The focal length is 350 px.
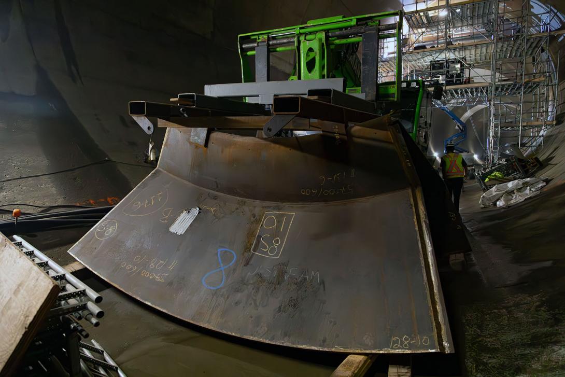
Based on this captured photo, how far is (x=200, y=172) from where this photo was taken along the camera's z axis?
321 cm

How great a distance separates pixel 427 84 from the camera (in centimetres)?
1009

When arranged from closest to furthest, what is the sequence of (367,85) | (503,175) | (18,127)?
(367,85), (18,127), (503,175)

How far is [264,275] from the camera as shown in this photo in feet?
8.27

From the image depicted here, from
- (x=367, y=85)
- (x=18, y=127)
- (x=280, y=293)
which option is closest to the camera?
(x=280, y=293)

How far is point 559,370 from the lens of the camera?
72.9 inches

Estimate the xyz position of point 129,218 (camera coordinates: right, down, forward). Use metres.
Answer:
(-1.41, 0.27, 3.27)

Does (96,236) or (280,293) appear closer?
(280,293)

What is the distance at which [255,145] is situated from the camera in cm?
292

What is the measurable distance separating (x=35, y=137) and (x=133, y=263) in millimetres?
3379

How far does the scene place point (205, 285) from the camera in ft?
8.48

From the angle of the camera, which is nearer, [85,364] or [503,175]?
[85,364]

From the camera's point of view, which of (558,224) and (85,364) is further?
(558,224)

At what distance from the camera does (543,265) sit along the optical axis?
3209 millimetres

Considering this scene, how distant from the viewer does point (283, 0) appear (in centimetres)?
1044

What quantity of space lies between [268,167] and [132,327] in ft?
5.12

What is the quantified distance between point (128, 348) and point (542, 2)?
46.8ft

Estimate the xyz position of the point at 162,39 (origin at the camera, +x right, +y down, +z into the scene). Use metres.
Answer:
(-2.47, -3.07, 7.27)

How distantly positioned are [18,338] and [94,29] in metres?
6.02

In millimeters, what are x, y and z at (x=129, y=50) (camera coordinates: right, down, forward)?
(-2871, -2585, 6629)

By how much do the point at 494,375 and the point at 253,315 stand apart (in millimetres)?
1440

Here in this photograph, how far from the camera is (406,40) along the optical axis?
15.9 m

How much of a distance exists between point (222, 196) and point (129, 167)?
341cm
